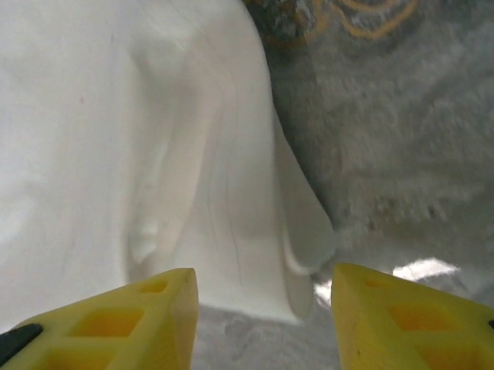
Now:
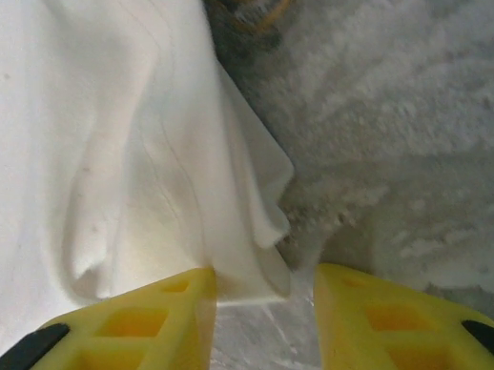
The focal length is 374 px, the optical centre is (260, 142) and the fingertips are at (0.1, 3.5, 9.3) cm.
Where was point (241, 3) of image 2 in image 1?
[360, 10]
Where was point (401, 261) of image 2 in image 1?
[487, 253]
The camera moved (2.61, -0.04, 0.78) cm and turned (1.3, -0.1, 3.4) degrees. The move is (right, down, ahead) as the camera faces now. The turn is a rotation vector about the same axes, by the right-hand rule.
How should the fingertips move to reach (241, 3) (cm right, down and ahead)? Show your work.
In image 1: (360, 10)
Lens distortion: small
With the camera's turn undone = (360, 10) rotated by (-1.3, 0.1, -3.4) degrees = (352, 14)
Shift in x = 352 - 241 = 111 px
Pixels from centre = 352 - 260 = 92 px
Depth = (focal length · move right - pixels from centre · move ahead) / shift = (374 · 2.61 - 92 · 0.78) / 111 = (976.14 - 71.76) / 111 = 904.38 / 111 = 8.1 cm
Right of the camera = (x - centre x) · depth / focal length = (241 - 260) · 8.1 / 374 = -0.4 cm
Down from the camera = (y - centre y) · depth / focal length = (3 - 142) · 8.1 / 374 = -3.0 cm
From the fingertips = (right, down, depth) - fingertips = (-0.4, -3.0, 8.1) - (0.1, 3.5, 9.3) = (-0.5, -6.5, -1.2) cm
Between the fingers? no
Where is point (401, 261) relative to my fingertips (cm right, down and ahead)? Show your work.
In image 1: (487, 253)
Lens distortion: small
With the camera's turn undone = (487, 253) rotated by (-1.3, 0.1, -3.4) degrees = (496, 249)
Shift in x = 496 - 401 = 95 px
Pixels from centre = 496 - 260 = 236 px
Depth = (focal length · move right - pixels from centre · move ahead) / shift = (374 · 2.61 - 236 · 0.78) / 95 = (976.14 - 184.08) / 95 = 792.06 / 95 = 8.3 cm
Right of the camera = (x - centre x) · depth / focal length = (401 - 260) · 8.3 / 374 = 3.1 cm
Down from the camera = (y - centre y) · depth / focal length = (261 - 142) · 8.3 / 374 = 2.6 cm
From the fingertips = (right, down, depth) - fingertips = (3.1, 2.6, 8.3) - (0.1, 3.5, 9.3) = (3.0, -0.9, -1.0) cm
Between the fingers? maybe
